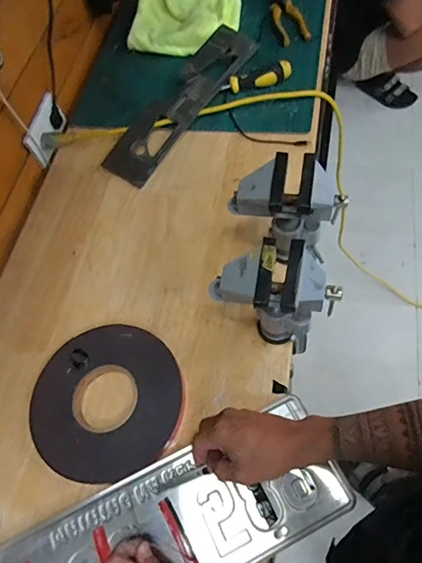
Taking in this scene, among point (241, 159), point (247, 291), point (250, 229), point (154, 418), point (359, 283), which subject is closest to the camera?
point (247, 291)

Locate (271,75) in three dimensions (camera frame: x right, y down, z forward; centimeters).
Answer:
(10.6, -36.1, 75.7)

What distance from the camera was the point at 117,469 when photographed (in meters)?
0.510

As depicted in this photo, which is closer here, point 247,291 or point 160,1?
point 247,291

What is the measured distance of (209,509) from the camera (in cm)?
47.8

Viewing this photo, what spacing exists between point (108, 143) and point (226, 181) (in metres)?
0.230

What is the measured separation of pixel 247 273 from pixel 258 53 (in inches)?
22.69

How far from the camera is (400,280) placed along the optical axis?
1.452m

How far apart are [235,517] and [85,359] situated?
0.875 feet

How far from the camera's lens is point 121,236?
0.665 m

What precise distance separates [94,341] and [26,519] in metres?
0.218

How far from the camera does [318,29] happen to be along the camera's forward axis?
2.840 ft

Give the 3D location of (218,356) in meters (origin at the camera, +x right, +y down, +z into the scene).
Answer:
(0.010, 0.098, 0.566)

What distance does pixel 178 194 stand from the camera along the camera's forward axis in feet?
2.311

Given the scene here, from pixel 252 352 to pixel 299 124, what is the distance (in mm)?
406

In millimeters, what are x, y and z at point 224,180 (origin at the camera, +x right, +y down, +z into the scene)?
(22, -164, 706)

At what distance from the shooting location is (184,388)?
55.3 centimetres

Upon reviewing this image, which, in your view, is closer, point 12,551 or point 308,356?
point 12,551

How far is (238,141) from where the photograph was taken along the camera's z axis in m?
0.737

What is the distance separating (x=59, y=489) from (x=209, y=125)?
23.71 inches

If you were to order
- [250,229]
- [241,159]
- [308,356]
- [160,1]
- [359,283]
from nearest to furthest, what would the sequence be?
1. [250,229]
2. [241,159]
3. [160,1]
4. [308,356]
5. [359,283]

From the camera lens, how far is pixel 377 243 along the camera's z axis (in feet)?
5.060

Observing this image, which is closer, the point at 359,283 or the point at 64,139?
the point at 64,139
